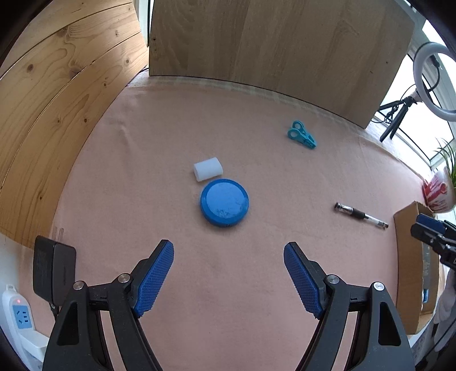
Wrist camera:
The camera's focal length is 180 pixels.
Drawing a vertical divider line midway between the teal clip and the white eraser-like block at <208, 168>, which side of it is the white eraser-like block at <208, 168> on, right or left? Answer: Left.
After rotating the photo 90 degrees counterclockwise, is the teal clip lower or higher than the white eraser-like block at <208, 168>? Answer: Higher.
